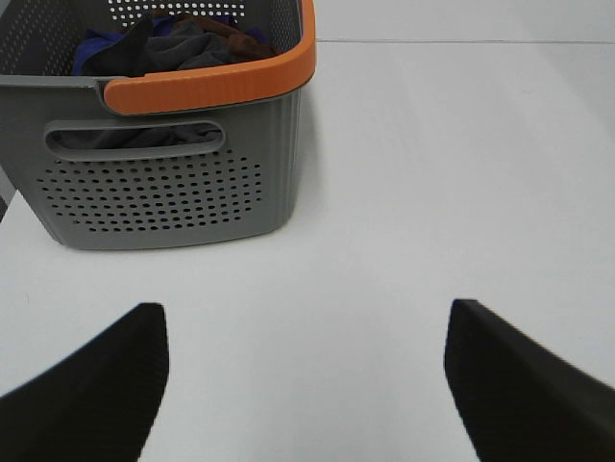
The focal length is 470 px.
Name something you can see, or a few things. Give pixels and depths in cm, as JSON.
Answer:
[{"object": "grey perforated basket", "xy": [162, 193], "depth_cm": 38.0}, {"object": "dark charcoal towel", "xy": [177, 49], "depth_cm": 51.6}]

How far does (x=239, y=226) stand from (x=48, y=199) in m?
0.155

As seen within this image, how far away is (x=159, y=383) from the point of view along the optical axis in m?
0.113

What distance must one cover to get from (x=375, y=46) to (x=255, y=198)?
1.315 feet

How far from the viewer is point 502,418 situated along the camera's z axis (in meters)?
0.093

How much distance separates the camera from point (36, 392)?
77 mm

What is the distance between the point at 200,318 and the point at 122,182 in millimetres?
128

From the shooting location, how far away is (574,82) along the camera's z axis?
0.655 m

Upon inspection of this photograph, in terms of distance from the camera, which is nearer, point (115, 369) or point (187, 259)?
point (115, 369)

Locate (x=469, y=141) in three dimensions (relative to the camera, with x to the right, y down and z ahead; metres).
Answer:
(0.194, -0.080, 0.563)

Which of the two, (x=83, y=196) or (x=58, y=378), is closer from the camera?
(x=58, y=378)

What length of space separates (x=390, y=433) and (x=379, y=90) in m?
0.428

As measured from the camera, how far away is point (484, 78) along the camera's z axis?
2.150ft

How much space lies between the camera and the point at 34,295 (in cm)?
40.9

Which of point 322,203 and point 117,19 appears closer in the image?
point 322,203

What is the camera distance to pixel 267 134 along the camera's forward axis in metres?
0.355

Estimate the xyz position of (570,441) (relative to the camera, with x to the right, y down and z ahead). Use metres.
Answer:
(0.039, 0.034, 0.070)

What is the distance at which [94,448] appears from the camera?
0.082 meters
